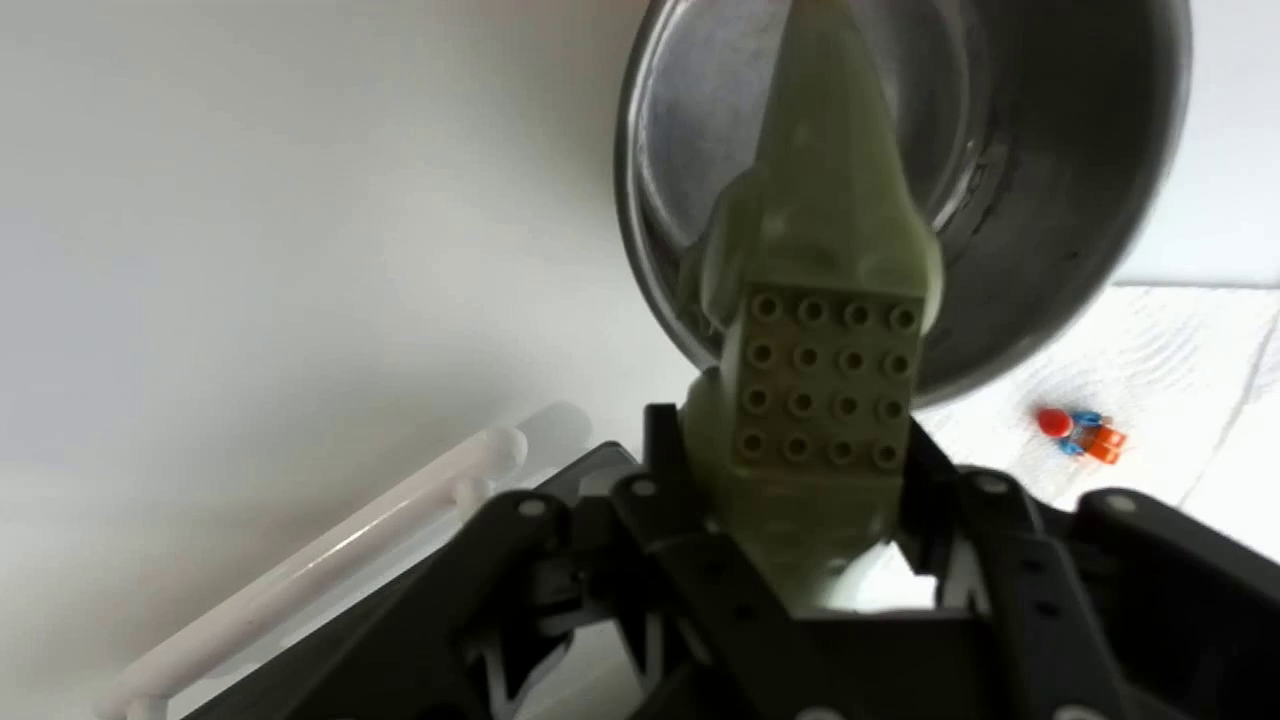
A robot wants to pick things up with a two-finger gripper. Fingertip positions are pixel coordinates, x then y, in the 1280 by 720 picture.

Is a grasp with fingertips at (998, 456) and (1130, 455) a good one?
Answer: No

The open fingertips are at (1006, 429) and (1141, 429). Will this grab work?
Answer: Yes

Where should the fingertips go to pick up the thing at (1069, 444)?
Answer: [[1000, 425], [1145, 435]]

